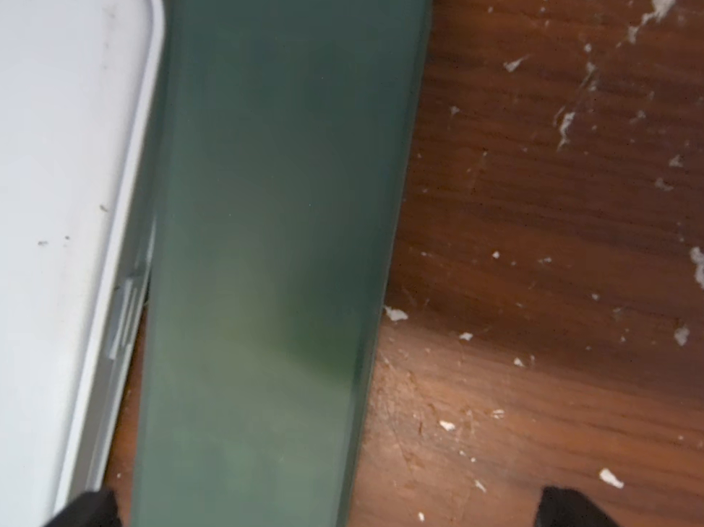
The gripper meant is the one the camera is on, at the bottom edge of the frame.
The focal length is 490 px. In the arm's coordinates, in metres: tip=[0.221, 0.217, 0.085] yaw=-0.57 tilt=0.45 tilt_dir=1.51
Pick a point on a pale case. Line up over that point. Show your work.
Pale case: at (5, 229)
Spot straight below the gripper: (341, 421)
Gap right in the picture ≈ -0.107 m
Gap up in the picture ≈ 0.050 m
Picture right, in the arm's axes = (cos(yaw), sin(yaw)) = (cos(-0.57), sin(-0.57)) = (0.842, -0.540)
Picture up, in the arm's axes = (-sin(yaw), cos(yaw)) = (0.540, 0.842)
Move = gap right * picture right + gap up * picture up = -0.107 * (0.842, -0.540) + 0.050 * (0.540, 0.842) = (-0.063, 0.100) m
Goal = tip + move = (0.221, 0.217) + (-0.063, 0.100) = (0.158, 0.317) m
Length of the move = sqrt((-0.063)^2 + 0.100^2) = 0.118 m
Lined up before moving (within 0.02 m)? 0.118 >= 0.02, so no
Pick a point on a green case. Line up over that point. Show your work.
Green case: at (269, 243)
Spot straight below the gripper: (341, 421)
Gap right in the picture ≈ -0.022 m
Gap up in the picture ≈ 0.047 m
Picture right, in the arm's axes = (cos(yaw), sin(yaw)) = (cos(-0.57), sin(-0.57)) = (0.842, -0.540)
Picture up, in the arm's axes = (-sin(yaw), cos(yaw)) = (0.540, 0.842)
Move = gap right * picture right + gap up * picture up = -0.022 * (0.842, -0.540) + 0.047 * (0.540, 0.842) = (0.007, 0.051) m
Goal = tip + move = (0.221, 0.217) + (0.007, 0.051) = (0.228, 0.268) m
Length of the move = sqrt(0.007^2 + 0.051^2) = 0.051 m
Lined up before moving (within 0.02 m)? 0.051 >= 0.02, so no
